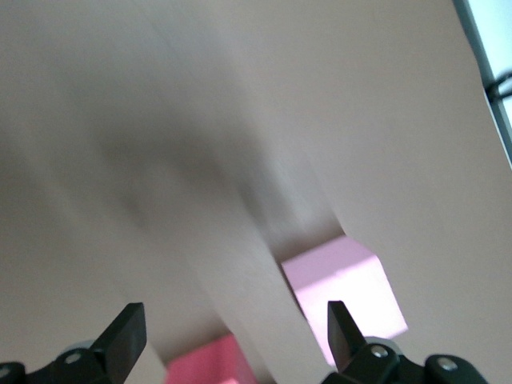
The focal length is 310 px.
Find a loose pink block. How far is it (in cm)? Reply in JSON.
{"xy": [345, 292], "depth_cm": 20.1}
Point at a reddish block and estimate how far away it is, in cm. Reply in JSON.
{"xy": [205, 360], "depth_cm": 23.8}
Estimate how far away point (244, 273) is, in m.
0.26
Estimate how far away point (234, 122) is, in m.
0.25
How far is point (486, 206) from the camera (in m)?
0.27
